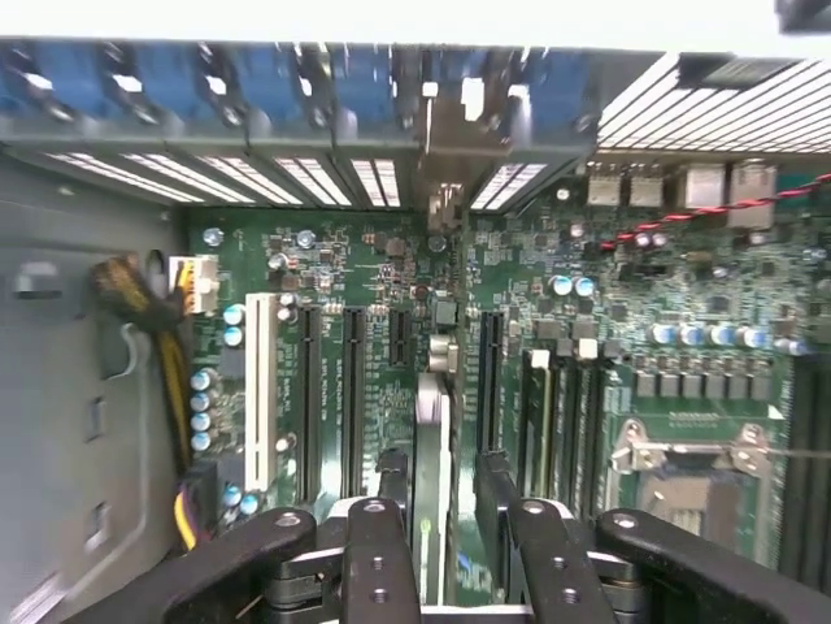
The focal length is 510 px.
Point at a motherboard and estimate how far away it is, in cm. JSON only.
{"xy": [625, 367], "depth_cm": 23.4}
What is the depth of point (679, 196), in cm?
20.9
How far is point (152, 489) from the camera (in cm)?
21.5
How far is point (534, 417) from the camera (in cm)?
23.0
